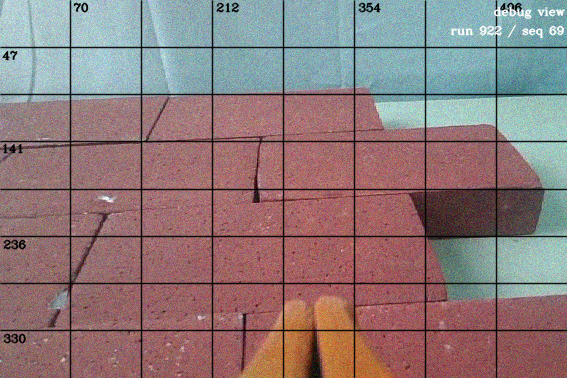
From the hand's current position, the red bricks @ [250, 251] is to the left.
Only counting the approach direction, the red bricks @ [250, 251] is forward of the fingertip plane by 205 mm.
